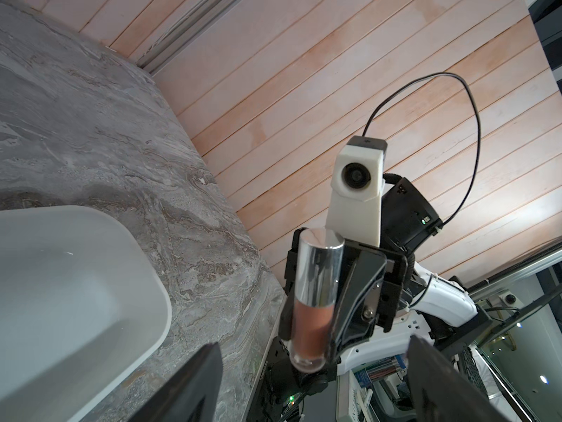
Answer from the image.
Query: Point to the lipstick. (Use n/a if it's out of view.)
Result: (313, 303)
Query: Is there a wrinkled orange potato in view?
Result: no
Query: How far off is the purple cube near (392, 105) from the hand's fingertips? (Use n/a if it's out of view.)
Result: n/a
